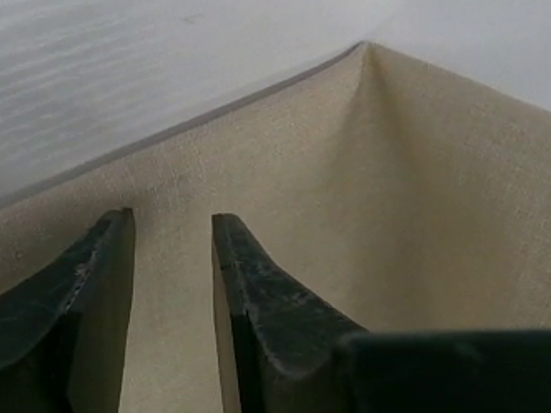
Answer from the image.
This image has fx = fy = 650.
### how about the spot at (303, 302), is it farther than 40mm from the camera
yes

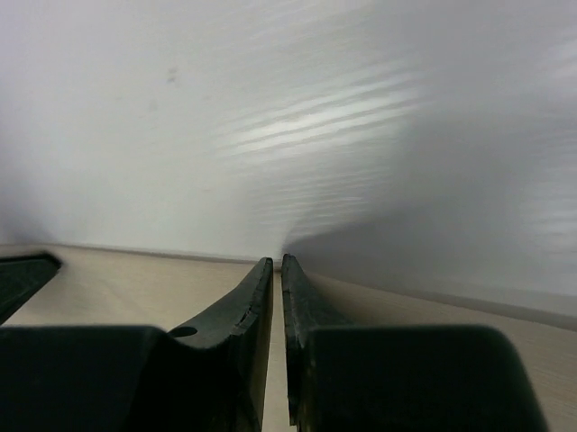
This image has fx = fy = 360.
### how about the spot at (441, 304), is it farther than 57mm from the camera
yes

